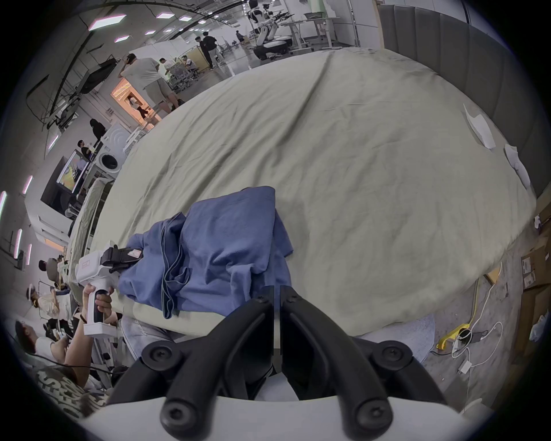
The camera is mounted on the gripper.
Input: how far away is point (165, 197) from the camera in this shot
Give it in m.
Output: 0.335 m
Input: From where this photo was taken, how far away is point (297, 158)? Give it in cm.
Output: 25.0 cm
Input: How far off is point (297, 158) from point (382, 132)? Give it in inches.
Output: 6.5 in
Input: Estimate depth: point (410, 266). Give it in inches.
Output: 5.5 in
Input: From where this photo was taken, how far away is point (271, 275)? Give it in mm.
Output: 158 mm
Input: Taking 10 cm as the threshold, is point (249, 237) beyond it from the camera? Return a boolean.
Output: true
